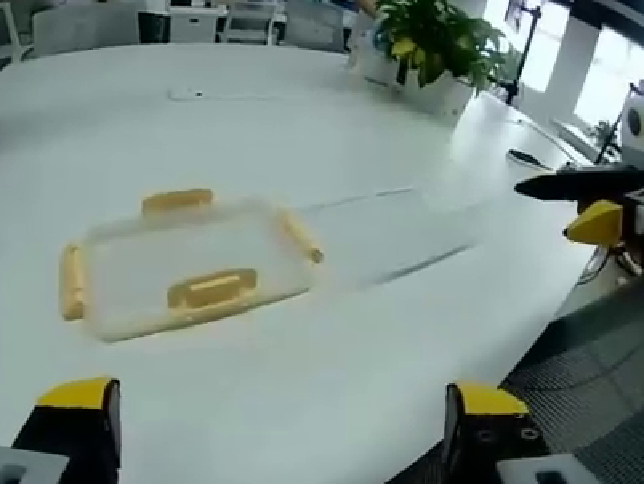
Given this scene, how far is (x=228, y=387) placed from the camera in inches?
7.28

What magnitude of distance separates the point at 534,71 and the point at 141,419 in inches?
249.78

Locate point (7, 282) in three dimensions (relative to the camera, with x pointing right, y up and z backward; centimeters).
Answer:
(-24.0, -3.6, -17.6)

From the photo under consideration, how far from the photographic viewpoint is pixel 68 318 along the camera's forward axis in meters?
0.179

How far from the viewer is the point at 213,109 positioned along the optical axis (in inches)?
19.39

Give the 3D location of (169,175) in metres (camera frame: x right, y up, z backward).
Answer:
(-0.162, 0.070, -0.331)

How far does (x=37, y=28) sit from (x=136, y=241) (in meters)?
1.290

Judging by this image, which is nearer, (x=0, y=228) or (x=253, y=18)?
(x=0, y=228)

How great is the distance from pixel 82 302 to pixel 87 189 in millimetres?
159

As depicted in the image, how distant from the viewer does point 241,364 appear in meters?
0.198

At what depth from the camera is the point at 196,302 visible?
0.201m

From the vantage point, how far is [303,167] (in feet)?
1.337

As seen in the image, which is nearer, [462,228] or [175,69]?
[462,228]

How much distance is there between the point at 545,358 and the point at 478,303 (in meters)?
0.106

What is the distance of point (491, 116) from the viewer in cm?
107.6

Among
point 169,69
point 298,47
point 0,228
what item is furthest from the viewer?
point 298,47

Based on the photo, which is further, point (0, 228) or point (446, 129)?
point (446, 129)

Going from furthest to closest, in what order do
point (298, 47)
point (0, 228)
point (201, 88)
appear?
point (298, 47) > point (201, 88) > point (0, 228)

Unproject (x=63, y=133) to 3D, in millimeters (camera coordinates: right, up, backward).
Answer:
(-355, 149, -352)

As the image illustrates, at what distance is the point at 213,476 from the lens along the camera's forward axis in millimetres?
141

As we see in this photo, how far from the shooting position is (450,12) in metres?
0.666

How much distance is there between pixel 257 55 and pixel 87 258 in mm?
899

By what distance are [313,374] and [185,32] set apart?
336.2 centimetres
